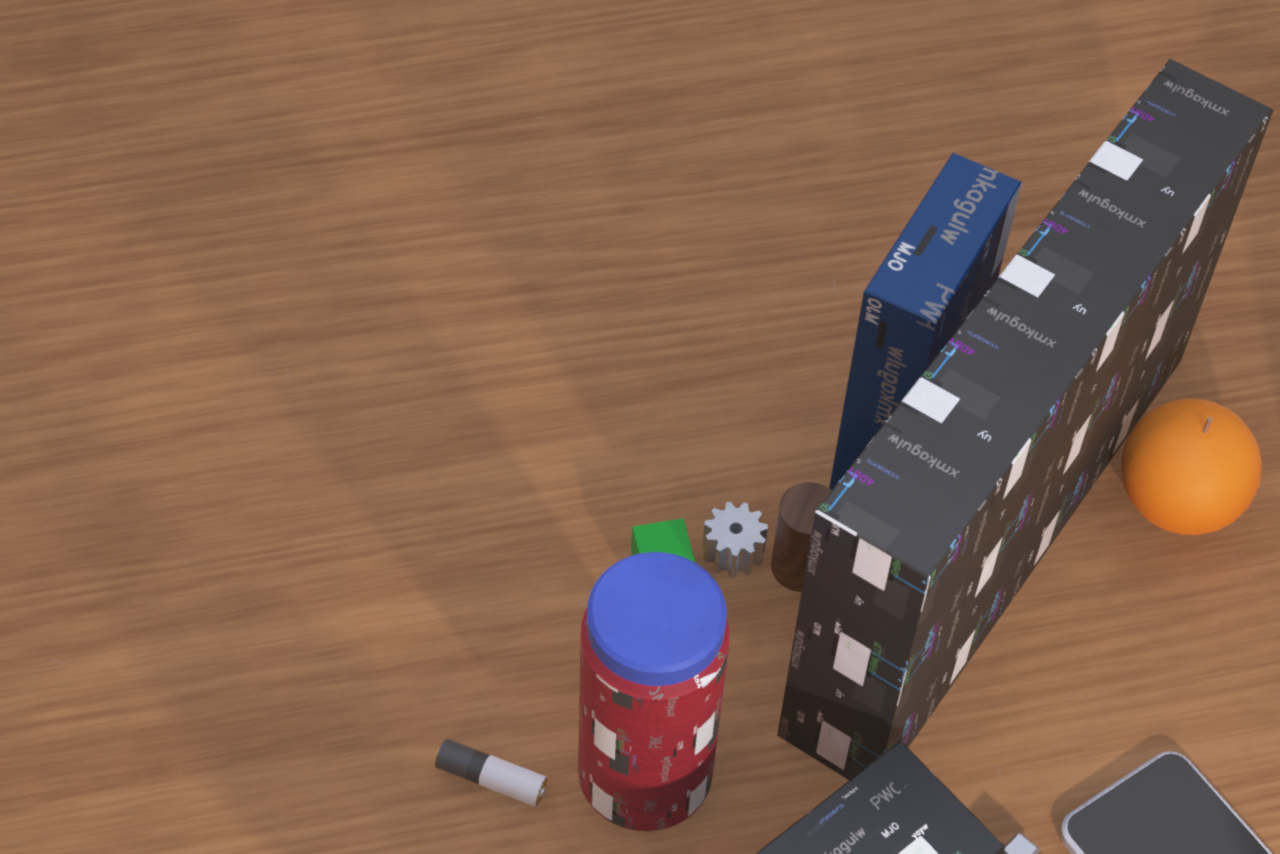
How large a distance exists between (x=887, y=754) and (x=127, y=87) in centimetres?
59.3

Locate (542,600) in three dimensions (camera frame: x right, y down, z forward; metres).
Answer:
(-0.047, 0.083, 1.145)

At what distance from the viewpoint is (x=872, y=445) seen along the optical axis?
966mm

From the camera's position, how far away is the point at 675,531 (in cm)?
113.9

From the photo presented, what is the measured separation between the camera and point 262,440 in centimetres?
119.2

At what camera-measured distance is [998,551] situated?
1043 millimetres

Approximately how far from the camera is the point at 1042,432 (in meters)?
0.98

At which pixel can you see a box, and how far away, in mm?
(1013,423), 975 mm

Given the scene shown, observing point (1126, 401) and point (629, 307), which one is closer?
point (1126, 401)

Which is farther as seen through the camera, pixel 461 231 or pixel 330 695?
pixel 461 231

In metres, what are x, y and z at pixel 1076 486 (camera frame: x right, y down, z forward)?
(0.209, 0.028, 1.144)

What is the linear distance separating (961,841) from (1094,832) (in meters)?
0.11

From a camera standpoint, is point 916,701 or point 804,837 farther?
point 916,701

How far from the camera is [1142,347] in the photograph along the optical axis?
1.10 m

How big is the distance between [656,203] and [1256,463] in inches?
13.70

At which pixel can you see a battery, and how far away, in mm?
(491, 772), 1077 mm

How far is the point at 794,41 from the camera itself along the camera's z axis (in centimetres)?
135.7

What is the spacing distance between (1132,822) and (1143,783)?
0.02 metres

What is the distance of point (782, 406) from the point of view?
47.78 inches
